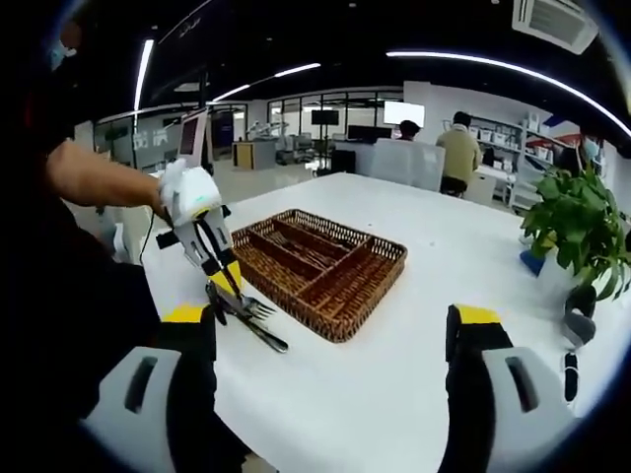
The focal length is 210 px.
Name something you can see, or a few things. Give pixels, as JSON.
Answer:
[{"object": "wicker tray", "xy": [319, 268]}, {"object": "fork", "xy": [250, 308]}, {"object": "white table", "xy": [394, 394]}]

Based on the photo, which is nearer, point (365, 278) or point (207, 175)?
point (207, 175)

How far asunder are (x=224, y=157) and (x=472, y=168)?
6200 mm

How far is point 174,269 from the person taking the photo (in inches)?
15.24

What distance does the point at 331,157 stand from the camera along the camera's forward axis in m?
4.94

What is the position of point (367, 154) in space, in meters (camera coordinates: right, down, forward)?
(0.902, -1.459, 4.460)

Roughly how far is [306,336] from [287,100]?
254.35 inches

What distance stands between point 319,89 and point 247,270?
6064 millimetres

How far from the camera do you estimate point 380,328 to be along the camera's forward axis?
0.945 ft

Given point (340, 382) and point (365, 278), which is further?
point (365, 278)

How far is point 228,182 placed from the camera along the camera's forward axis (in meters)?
4.21

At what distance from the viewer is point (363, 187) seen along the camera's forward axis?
1017mm

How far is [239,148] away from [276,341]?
228.76 inches

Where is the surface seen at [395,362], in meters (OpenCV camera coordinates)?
(0.096, 0.200, 0.229)

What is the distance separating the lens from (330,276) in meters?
0.36

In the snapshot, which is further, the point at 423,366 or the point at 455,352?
the point at 423,366

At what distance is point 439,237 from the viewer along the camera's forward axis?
554 millimetres

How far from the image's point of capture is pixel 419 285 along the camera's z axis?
0.38m
